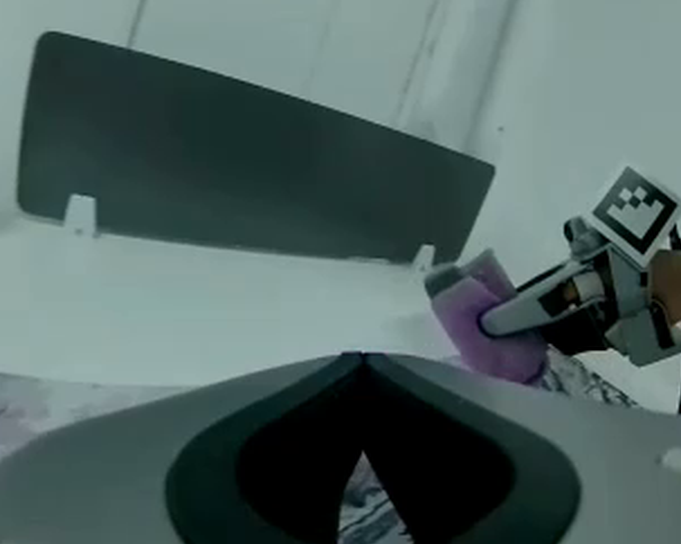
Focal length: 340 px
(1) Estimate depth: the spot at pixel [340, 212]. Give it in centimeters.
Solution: Approximately 55.4 centimeters.
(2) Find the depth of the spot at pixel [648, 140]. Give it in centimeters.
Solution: 50.7 centimeters.
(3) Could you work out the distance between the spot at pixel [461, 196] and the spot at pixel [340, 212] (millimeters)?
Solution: I get 267 millimeters.
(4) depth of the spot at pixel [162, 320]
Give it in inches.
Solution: 13.6 inches from the camera.
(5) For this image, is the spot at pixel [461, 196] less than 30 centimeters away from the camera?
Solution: no
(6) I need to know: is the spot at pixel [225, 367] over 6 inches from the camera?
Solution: yes
